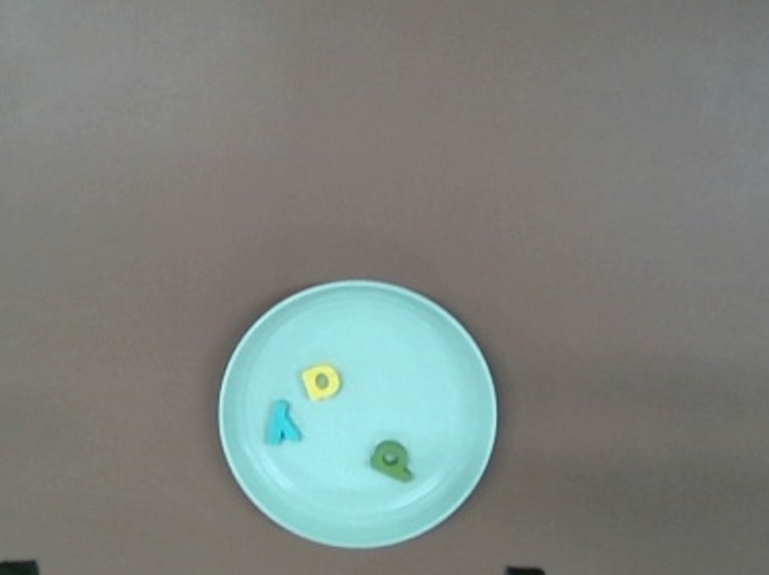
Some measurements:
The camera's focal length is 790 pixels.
Check whether the blue plate at pixel 413,387 measures more than 30 centimetres from side to side. True or false?
false
Camera-to-blue plate at pixel 413,387 range? Roughly is fine. Write numbers in words.
fifty-eight centimetres
